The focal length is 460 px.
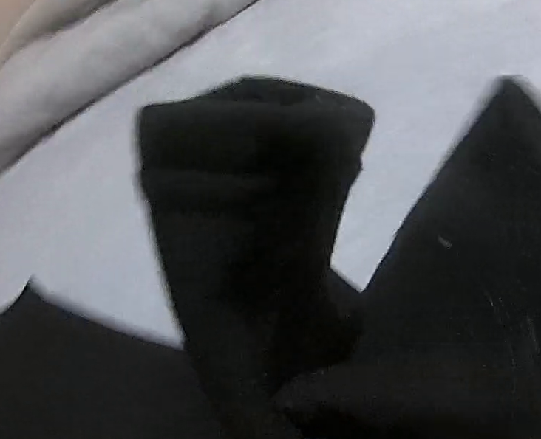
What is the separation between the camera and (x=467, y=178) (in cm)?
23.4

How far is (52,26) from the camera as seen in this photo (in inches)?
32.56

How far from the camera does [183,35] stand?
0.682 metres

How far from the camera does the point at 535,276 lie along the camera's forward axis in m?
0.192

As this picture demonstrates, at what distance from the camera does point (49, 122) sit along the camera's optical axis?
2.107ft

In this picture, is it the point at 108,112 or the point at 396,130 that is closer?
the point at 396,130

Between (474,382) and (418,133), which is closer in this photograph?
(474,382)

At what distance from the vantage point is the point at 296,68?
1.630 feet

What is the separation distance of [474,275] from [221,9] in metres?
0.668

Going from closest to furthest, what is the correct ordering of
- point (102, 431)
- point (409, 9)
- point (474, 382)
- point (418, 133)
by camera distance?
1. point (474, 382)
2. point (102, 431)
3. point (418, 133)
4. point (409, 9)

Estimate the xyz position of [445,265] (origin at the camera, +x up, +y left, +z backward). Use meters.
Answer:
(-0.020, -0.083, -0.206)

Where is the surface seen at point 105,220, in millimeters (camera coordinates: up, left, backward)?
(3, 165, -436)

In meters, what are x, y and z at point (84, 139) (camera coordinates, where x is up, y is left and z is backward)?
(0.117, 0.252, -0.582)

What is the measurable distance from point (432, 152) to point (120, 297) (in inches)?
10.94

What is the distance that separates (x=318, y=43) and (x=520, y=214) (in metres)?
0.388

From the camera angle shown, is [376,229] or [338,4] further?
[338,4]

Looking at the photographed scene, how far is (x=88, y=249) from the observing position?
41.2 cm

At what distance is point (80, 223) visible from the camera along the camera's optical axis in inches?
17.53

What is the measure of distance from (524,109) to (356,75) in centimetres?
22.7

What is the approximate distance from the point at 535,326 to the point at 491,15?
459 mm

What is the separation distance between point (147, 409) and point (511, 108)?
0.293m

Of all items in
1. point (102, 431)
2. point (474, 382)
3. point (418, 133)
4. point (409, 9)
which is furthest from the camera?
point (409, 9)

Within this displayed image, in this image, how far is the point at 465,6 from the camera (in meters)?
0.514
